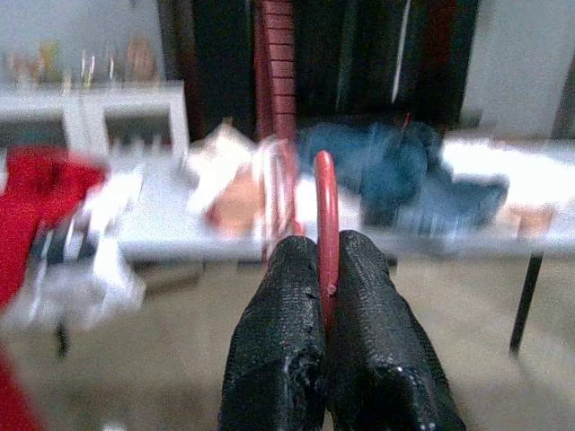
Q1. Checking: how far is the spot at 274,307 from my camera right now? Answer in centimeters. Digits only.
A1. 6.4

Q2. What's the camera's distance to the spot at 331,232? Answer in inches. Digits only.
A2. 3.3

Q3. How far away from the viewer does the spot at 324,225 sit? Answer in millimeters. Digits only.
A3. 85

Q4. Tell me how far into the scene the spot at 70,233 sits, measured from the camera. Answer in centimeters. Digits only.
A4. 43.5

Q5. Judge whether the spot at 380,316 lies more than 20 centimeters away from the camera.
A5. No

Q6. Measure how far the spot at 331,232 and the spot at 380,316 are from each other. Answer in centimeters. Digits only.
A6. 2.6

